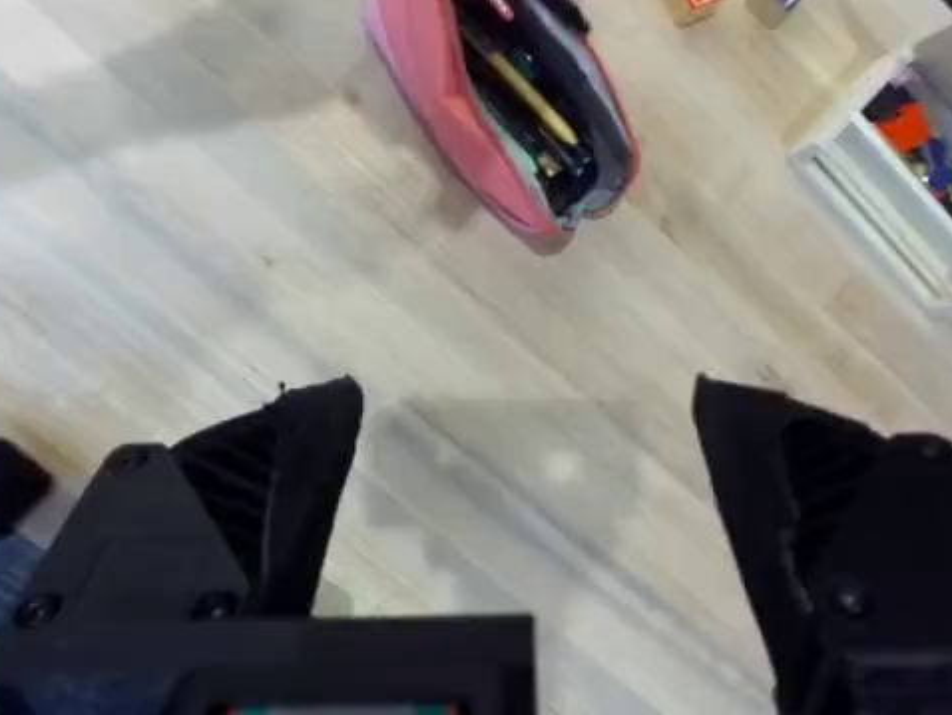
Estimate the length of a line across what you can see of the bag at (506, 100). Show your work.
Physical size ≈ 12.1 cm
Edges: (435, 140), (592, 53)
Apparent size = √((592 − 435)² + (140 − 53)²) = 179 px
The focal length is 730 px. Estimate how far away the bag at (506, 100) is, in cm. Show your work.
Distance = focal length × physical size ÷ apparent size = 730 × 12.1 ÷ 179 = 49.3 cm
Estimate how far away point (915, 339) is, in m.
0.604
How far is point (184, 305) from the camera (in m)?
0.499
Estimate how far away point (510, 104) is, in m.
0.511
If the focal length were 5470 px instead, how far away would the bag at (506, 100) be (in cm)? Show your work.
Distance = focal length × physical size ÷ apparent size = 5470 × 12.1 ÷ 179 = 369.8 cm
